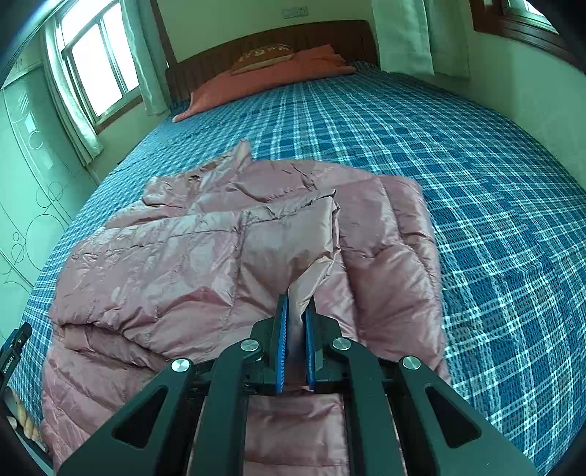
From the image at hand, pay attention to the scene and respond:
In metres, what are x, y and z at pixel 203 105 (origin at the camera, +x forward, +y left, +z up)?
(0.931, 0.487, 0.738)

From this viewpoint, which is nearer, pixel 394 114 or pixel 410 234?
pixel 410 234

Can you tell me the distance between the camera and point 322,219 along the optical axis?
0.141 m

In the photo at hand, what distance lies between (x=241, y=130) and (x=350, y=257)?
1.491 ft

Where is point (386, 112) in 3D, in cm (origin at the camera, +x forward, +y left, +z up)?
(39.4, -19.4, 29.0)

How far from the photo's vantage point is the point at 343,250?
0.548ft

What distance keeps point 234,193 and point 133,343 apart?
7.79 inches

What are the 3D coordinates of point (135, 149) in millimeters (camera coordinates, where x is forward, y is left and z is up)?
(806, 774, 467)

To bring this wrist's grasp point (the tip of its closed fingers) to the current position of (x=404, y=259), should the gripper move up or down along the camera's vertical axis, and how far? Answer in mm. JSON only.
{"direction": "up", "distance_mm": 28}

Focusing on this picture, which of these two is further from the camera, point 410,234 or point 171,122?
point 171,122

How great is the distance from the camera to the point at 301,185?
0.239 meters

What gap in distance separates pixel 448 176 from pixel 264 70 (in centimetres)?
108.5

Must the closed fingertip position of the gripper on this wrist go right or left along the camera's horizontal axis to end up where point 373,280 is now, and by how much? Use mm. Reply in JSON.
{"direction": "right", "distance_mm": 50}

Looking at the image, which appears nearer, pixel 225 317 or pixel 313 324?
pixel 313 324

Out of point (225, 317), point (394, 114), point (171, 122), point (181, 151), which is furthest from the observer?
point (171, 122)

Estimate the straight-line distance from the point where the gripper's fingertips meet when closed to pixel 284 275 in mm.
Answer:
22

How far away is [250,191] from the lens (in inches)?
9.96

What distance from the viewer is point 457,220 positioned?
18.1 cm

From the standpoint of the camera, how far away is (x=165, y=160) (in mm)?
508

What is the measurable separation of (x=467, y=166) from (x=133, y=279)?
0.410 metres

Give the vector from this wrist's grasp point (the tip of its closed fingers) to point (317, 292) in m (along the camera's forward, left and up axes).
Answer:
(0.019, -0.013, 0.006)

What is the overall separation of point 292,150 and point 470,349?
33.7cm

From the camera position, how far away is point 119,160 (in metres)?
1.529

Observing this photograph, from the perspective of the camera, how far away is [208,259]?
0.520 feet

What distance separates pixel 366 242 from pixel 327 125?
31.1 cm

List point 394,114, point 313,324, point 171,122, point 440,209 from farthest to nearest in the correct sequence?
point 171,122 → point 394,114 → point 440,209 → point 313,324

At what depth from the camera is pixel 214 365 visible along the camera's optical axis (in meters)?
0.063
